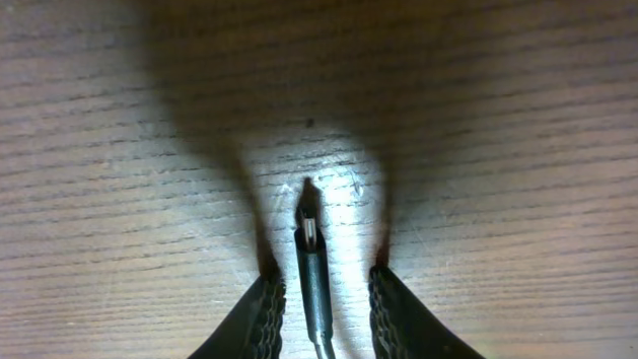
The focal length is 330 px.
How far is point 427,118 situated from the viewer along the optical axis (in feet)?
0.204

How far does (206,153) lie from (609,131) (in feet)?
0.263

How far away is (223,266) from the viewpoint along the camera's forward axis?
8.9 cm

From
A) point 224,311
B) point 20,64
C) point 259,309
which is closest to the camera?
point 20,64

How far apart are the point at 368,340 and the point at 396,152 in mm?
37

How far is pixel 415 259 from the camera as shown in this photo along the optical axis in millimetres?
89

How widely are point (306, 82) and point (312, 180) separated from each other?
22 mm

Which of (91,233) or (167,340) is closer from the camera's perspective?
(91,233)

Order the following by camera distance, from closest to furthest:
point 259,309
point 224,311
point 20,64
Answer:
point 20,64 < point 259,309 < point 224,311

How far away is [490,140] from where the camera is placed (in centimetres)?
6.6

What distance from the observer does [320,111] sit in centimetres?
6.1

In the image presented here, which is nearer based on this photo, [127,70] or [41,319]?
[127,70]

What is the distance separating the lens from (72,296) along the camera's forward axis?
9.6 cm

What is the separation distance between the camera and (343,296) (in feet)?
0.325

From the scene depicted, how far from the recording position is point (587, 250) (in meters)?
0.089

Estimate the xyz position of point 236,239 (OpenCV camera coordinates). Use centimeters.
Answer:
(-2.1, 1.5, 8.2)

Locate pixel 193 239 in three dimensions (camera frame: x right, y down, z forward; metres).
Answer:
(-0.031, 0.015, 0.082)

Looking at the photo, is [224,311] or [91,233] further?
[224,311]

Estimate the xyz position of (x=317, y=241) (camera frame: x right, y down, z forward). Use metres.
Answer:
(0.000, 0.015, 0.079)

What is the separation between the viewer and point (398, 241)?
84 mm

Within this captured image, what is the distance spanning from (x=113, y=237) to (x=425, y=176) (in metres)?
0.076

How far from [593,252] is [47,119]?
0.132m

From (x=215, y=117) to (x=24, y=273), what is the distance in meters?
0.077
